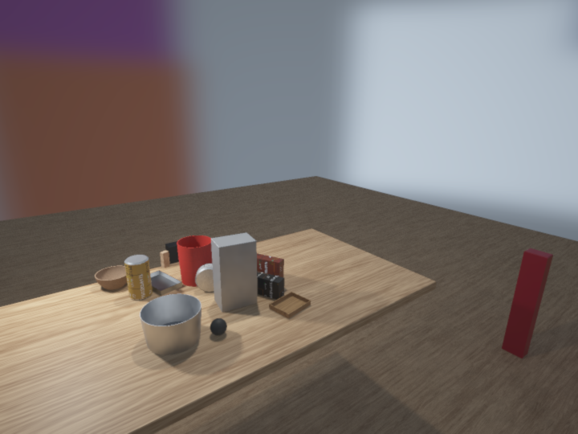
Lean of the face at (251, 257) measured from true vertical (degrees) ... 0
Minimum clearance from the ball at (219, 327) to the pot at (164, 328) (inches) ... 0.9
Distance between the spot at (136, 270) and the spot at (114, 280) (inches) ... 4.7
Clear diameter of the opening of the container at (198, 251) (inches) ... 4.2
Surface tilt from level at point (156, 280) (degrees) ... 1
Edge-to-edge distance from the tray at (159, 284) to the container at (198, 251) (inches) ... 0.4
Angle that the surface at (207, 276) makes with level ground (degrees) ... 90
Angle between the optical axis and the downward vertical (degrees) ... 72
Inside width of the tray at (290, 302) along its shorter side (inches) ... 2.8
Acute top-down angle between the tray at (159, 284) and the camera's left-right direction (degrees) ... 39
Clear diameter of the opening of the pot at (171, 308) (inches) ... 5.5
